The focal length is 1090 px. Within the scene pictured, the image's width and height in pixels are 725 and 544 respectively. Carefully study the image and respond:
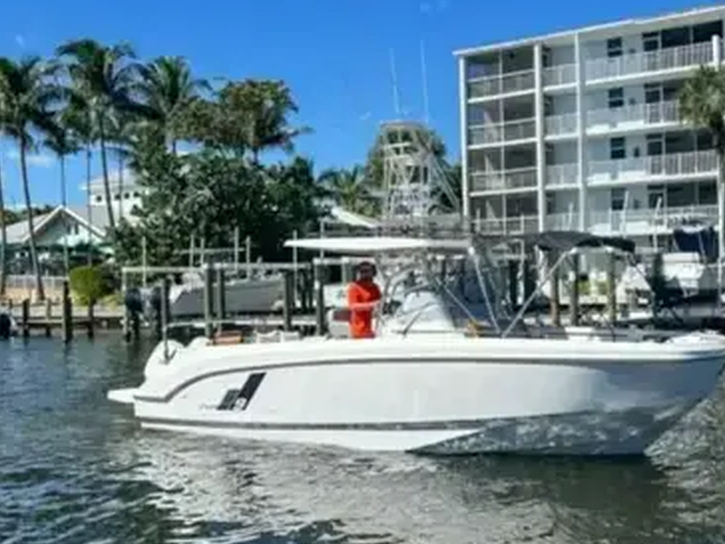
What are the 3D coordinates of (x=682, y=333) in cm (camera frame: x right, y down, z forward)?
(401, 77, 1355)

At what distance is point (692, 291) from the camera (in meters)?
40.0

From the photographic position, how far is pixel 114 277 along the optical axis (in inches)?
2285

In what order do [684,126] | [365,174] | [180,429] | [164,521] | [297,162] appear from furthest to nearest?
1. [365,174]
2. [297,162]
3. [684,126]
4. [180,429]
5. [164,521]

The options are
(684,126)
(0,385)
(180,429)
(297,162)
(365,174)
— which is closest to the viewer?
(180,429)

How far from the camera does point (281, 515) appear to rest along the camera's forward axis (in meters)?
11.4

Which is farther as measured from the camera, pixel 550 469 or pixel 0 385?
pixel 0 385

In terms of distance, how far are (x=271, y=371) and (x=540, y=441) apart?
146 inches

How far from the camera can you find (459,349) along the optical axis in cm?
1285

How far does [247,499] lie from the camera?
12.2 metres

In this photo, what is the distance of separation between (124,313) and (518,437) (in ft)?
119

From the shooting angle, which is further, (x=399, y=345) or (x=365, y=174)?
(x=365, y=174)

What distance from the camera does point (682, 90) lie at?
163 feet

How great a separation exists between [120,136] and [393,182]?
50621mm

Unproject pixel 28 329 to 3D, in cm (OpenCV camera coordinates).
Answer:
(-1534, 266, 5112)

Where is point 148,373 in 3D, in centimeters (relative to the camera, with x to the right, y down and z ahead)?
(-323, 153, 1669)

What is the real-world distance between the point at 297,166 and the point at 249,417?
1859 inches

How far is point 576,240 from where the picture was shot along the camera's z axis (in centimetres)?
1398

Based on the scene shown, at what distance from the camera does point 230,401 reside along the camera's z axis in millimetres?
15145

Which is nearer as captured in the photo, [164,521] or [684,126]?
[164,521]

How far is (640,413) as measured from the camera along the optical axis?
41.8 feet

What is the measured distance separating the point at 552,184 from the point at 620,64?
7290 mm

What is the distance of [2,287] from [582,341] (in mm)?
55768
